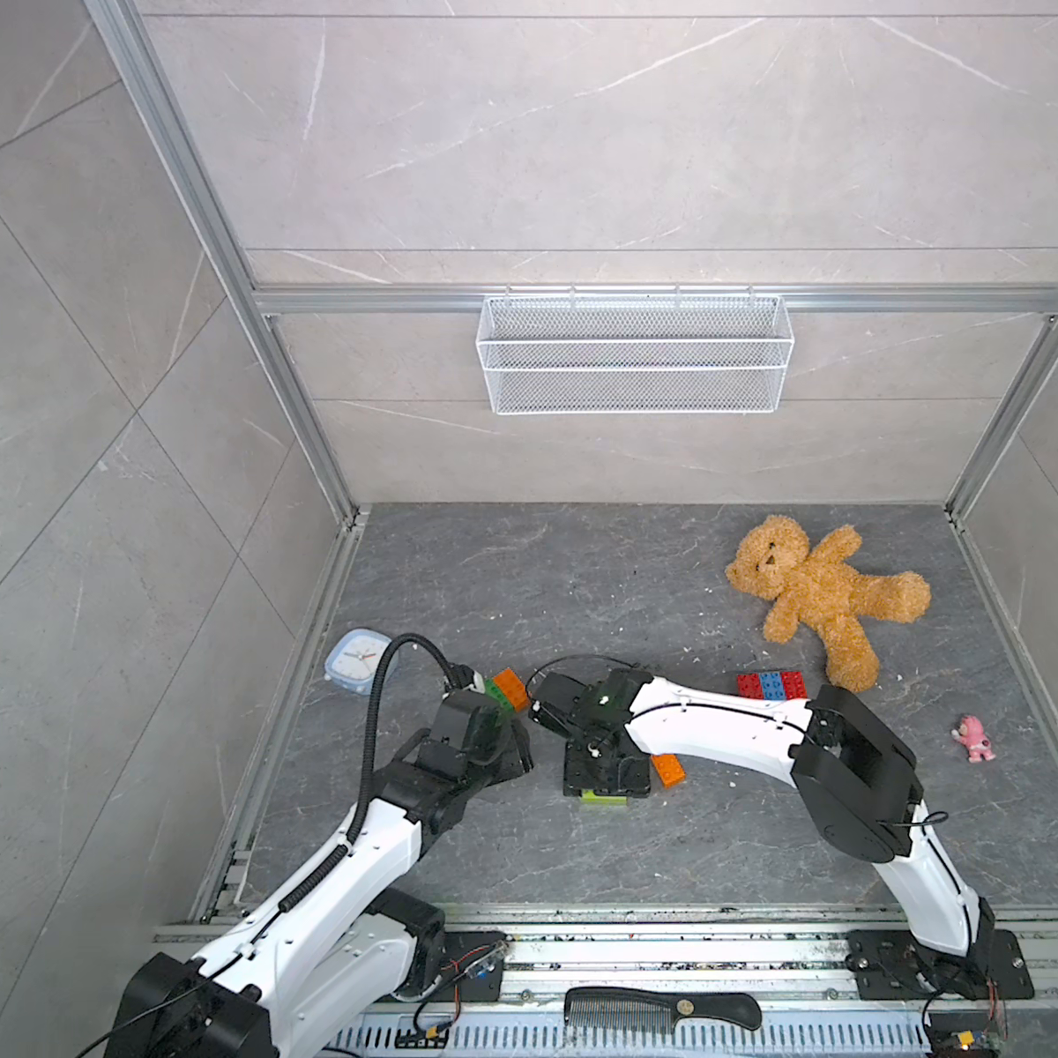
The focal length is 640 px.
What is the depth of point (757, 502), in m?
1.250
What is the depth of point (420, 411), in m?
1.101
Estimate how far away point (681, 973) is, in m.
0.756
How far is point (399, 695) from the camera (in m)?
0.983
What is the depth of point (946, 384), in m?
1.066
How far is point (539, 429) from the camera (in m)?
1.143
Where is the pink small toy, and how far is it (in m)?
(969, 730), 0.916 m
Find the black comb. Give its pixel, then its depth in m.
(586, 1003), 0.727 m
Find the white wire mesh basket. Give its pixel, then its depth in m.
(722, 361), 0.900 m
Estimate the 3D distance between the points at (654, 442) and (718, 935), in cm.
76.8
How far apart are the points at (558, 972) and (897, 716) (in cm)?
58.6
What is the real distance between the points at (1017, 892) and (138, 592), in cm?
112.9
